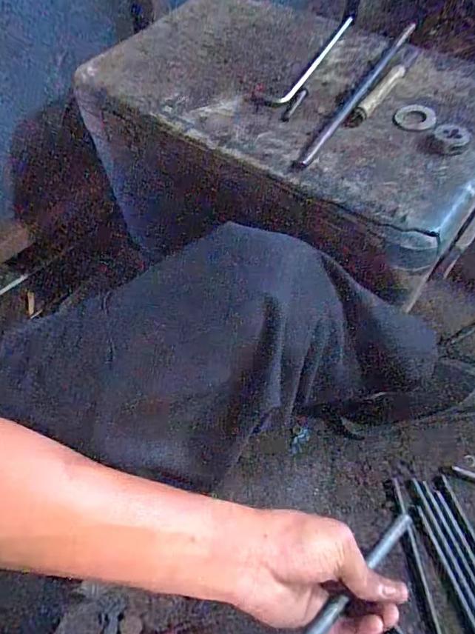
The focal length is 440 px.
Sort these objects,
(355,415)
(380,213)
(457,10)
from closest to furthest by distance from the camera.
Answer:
(380,213) → (457,10) → (355,415)

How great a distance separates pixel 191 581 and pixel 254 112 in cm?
45.5

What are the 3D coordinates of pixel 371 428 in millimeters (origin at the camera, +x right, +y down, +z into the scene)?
(198, 165, 651)

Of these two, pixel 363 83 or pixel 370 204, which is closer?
pixel 370 204

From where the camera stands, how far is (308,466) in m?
0.66

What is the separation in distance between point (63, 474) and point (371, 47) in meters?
0.57

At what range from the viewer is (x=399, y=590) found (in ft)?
1.02

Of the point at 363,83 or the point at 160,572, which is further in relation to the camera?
the point at 363,83

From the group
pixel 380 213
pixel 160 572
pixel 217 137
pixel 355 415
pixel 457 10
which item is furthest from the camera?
pixel 355 415

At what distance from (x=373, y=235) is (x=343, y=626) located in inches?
12.57

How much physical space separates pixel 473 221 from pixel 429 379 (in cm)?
25.1

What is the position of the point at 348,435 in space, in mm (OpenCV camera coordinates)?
(167, 178, 658)

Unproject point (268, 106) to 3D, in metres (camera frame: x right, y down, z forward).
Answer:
(0.035, -0.237, 0.495)

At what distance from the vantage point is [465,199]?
1.365ft

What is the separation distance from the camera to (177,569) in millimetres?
274

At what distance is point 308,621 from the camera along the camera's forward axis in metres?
0.30

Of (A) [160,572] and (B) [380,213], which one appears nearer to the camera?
(A) [160,572]

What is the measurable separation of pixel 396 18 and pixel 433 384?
1.580 feet

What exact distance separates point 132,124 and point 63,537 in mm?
429

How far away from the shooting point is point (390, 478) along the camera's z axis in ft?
2.11

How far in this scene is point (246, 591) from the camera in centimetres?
28.1

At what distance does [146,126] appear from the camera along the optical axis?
19.62 inches

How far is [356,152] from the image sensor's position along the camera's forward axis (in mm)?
452
